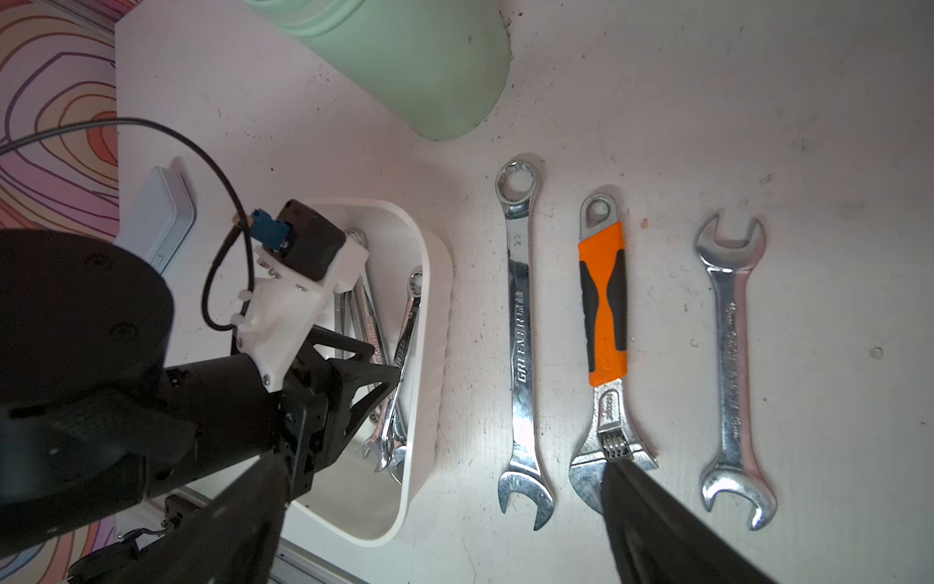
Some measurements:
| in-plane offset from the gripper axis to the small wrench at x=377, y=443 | 7.7 cm left, then 17.9 cm down |
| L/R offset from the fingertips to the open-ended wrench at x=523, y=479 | 5.3 cm right |
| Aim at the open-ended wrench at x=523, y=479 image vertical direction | down |
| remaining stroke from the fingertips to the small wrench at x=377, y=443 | 16.2 cm |
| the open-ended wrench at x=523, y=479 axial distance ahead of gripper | 10.4 cm |
